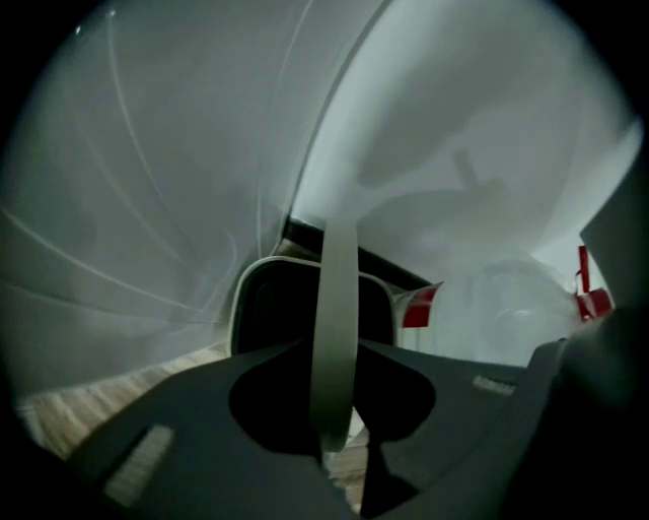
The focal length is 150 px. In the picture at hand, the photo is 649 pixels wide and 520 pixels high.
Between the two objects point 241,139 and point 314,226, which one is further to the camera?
point 314,226

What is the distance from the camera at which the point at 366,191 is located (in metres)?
0.251

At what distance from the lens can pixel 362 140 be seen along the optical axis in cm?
17.9

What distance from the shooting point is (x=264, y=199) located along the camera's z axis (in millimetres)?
156

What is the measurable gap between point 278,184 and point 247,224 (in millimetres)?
62

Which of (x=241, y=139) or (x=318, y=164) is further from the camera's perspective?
(x=318, y=164)

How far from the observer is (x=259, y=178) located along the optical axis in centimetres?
11.7

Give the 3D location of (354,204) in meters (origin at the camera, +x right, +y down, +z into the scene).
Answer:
(0.054, -0.108, 0.282)

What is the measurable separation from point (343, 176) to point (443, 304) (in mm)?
277

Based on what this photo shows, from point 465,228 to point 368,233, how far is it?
0.687 feet

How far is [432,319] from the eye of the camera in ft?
0.697

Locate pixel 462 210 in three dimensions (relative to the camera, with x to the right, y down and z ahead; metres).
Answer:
(0.248, -0.091, 0.217)

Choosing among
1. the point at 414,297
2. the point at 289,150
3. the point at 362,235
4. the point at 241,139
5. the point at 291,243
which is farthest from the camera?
the point at 291,243

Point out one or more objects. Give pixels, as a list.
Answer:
- handle (336, 306)

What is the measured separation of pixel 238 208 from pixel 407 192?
24.9cm

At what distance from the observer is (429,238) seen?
0.299 m

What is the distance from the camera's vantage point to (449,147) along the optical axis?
14.7 centimetres

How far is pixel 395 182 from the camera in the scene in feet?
0.722
